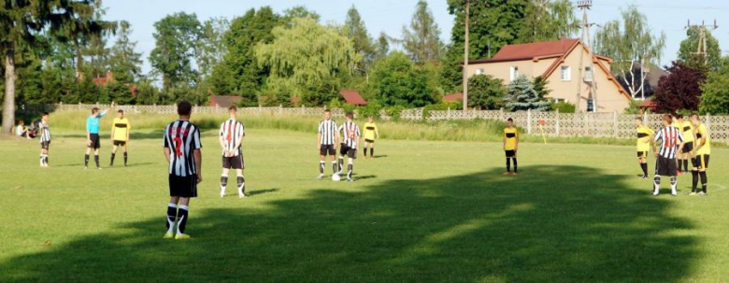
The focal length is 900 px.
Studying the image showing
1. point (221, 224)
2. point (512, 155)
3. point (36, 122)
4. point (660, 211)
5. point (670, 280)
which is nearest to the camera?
point (670, 280)

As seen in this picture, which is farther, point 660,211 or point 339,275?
point 660,211

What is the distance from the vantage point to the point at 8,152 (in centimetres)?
3819

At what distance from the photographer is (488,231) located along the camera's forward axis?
13406mm

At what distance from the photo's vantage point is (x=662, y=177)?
26.5 meters

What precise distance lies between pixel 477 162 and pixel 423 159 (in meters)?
2.40

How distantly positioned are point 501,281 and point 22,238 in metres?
6.69

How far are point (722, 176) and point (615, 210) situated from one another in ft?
40.0

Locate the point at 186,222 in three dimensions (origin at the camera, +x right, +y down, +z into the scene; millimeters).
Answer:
(-2671, 1220, 13555)

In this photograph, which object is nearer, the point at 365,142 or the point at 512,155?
the point at 512,155

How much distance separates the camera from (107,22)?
163 ft

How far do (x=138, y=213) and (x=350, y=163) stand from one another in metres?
9.78

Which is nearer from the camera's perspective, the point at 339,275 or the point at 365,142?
the point at 339,275

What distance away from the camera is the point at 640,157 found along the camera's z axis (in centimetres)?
2734

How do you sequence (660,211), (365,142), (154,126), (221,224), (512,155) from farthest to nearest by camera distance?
1. (154,126)
2. (365,142)
3. (512,155)
4. (660,211)
5. (221,224)

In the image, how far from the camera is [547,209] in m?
16.7

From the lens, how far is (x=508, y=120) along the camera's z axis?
89.3ft

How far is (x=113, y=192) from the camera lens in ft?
63.6

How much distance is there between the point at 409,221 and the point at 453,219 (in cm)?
89

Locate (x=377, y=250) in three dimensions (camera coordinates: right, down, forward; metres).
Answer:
(0.16, 1.37, 11.36)

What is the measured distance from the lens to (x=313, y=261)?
10484 millimetres

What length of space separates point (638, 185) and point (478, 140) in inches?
1288

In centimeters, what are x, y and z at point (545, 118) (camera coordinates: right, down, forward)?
(1211, -157, 6053)
